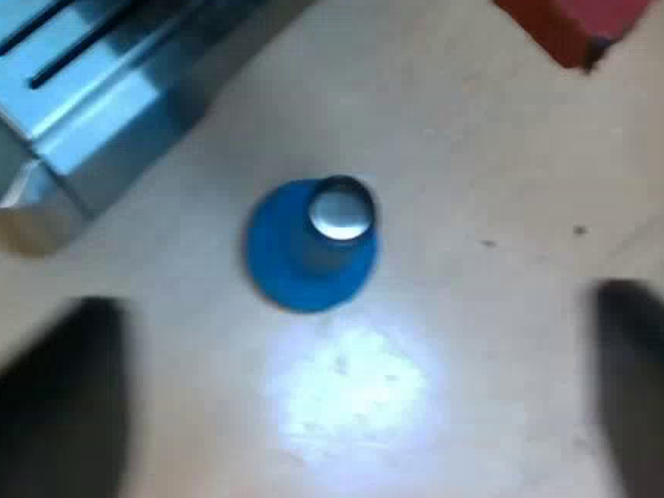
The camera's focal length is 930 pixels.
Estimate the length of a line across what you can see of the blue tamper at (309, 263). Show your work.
Physical size ≈ 5.0 cm
Endpoints: (309, 179), (309, 312)
Size in pixels = 312 - 179 = 133 px
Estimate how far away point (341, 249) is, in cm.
29.4
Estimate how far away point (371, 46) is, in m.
0.39
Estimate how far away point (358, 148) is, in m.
0.37
